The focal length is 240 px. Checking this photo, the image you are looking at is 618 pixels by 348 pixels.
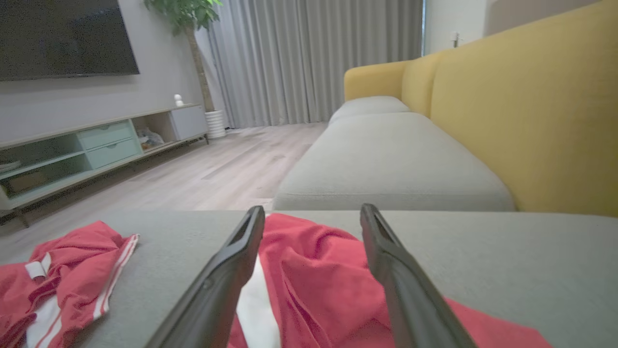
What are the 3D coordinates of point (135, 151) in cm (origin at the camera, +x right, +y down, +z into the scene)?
(-149.8, -36.0, 202.0)

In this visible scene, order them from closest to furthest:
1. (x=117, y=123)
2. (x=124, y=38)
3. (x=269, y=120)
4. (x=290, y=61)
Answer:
(x=117, y=123) → (x=124, y=38) → (x=290, y=61) → (x=269, y=120)

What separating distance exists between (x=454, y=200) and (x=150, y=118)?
283.0cm

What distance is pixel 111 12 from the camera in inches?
78.69

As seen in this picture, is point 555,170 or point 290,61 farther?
point 290,61

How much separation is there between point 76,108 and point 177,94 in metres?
1.079

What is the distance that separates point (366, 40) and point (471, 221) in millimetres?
3346

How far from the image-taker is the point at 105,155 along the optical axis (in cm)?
178.9

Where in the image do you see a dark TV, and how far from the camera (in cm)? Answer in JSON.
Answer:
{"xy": [62, 38], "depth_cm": 165.9}

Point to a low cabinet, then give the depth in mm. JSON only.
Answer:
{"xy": [96, 145], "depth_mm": 1732}

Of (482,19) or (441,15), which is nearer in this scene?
(482,19)

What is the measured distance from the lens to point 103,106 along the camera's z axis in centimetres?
205.5

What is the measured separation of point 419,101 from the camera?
1.489m

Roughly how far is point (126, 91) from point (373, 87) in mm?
2445

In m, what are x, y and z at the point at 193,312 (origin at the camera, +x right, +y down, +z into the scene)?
(-0.030, 0.030, 0.060)

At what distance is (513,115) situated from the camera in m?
0.541

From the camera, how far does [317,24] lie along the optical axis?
3023mm

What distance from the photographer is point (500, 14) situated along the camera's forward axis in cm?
114.7

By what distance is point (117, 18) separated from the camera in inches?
81.01

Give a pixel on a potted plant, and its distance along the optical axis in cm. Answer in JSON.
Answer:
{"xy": [189, 15], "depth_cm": 270.2}
